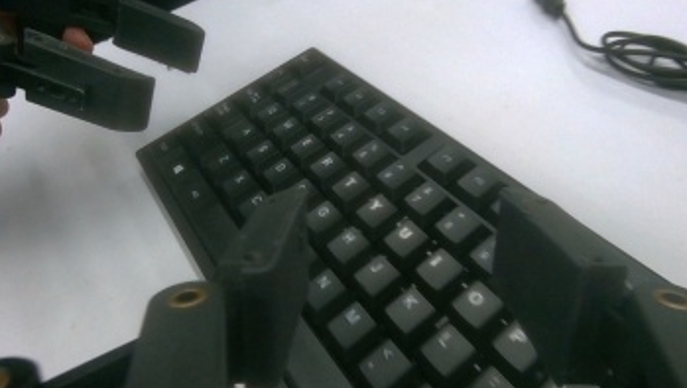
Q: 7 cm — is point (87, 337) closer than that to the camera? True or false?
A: False.
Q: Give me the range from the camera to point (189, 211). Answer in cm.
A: 17.4 cm.
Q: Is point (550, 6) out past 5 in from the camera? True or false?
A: True.
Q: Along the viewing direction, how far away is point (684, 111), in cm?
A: 17.5 cm.
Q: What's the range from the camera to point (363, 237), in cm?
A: 15.1 cm.
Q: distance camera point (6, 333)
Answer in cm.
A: 18.0 cm.
